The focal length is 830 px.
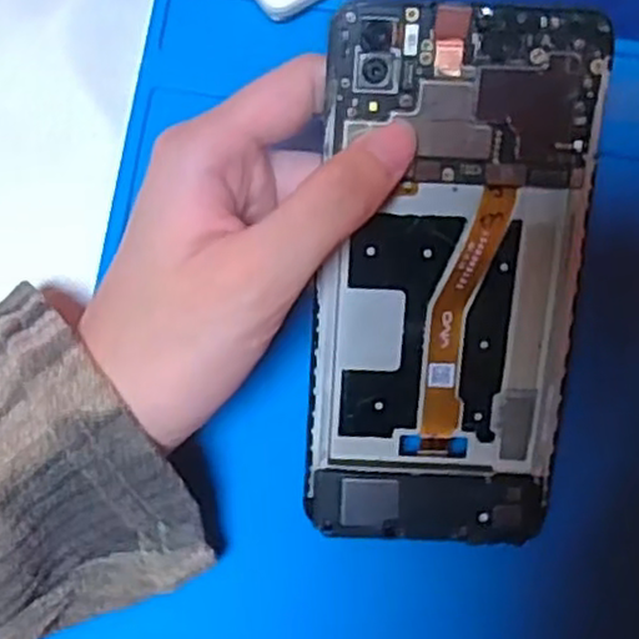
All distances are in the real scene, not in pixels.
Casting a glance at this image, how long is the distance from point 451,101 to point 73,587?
6.69 inches

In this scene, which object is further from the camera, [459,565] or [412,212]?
[459,565]

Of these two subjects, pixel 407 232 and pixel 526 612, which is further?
pixel 526 612

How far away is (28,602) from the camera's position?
0.226 metres

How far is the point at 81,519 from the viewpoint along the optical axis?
0.724 ft

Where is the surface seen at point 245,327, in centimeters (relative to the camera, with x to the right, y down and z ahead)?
(-1.8, 0.2, 19.8)

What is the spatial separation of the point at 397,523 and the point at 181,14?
182mm

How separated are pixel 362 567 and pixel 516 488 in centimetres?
5.8

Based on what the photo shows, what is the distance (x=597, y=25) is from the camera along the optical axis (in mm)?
207

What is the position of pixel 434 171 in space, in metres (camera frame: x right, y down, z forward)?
(0.030, -0.039, 0.218)

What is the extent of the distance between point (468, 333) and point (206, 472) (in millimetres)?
91

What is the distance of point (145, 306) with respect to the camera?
0.669ft

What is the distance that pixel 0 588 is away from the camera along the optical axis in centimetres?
21.8

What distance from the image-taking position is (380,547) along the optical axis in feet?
0.890

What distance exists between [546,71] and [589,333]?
0.333 ft

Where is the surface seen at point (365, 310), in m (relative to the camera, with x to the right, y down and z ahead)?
(0.012, -0.003, 0.233)

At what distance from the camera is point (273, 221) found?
0.200 meters

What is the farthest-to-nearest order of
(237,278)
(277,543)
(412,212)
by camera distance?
(277,543) > (412,212) > (237,278)

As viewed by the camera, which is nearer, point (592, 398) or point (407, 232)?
point (407, 232)

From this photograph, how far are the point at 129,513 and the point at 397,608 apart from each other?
99 millimetres

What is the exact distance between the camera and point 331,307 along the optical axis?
0.230 metres

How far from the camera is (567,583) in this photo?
271mm

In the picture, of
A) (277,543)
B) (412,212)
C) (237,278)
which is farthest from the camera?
(277,543)
